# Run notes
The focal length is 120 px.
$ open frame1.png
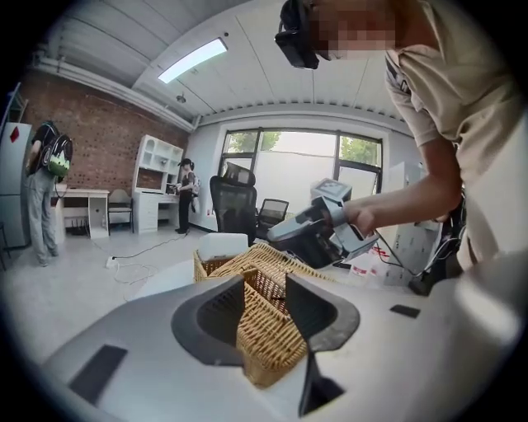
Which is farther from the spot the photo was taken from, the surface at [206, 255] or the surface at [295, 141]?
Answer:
the surface at [295, 141]
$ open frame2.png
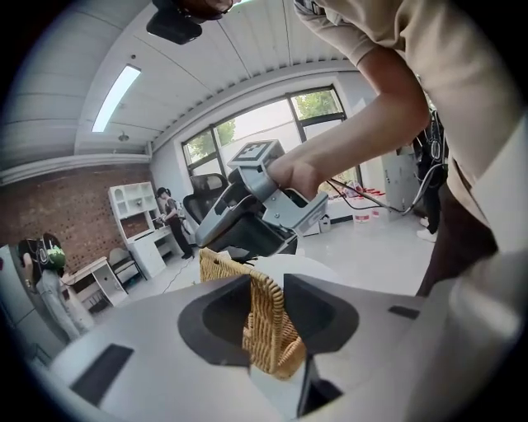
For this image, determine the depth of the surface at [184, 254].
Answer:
2.53 m
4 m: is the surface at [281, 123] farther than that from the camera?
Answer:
no
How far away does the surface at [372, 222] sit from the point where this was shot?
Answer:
1.55 m
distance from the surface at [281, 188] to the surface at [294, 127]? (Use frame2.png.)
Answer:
2.65 m
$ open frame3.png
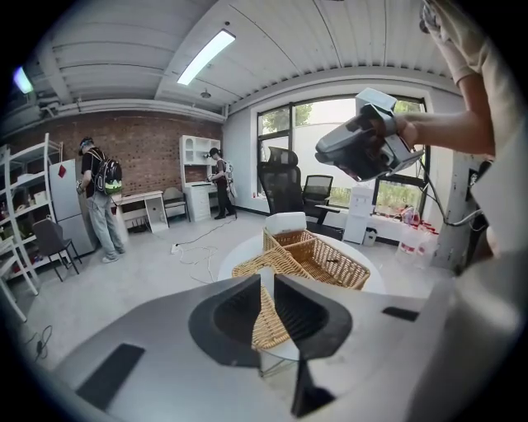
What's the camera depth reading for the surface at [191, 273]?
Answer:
1.13 m
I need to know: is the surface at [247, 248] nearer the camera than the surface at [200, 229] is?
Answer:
yes
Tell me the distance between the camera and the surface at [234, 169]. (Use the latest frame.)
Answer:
3.37 m
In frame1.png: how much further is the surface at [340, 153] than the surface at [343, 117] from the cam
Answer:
0.40 m
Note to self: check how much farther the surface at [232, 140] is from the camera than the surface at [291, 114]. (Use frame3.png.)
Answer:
0.84 m
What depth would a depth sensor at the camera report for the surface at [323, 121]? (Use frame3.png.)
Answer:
2.08 m
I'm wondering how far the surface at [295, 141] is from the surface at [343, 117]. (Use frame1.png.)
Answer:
1.09 m
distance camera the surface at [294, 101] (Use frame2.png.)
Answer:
1.97 m
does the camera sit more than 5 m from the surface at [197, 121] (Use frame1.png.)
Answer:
no
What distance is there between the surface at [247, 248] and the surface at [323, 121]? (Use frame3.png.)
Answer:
2.86 m
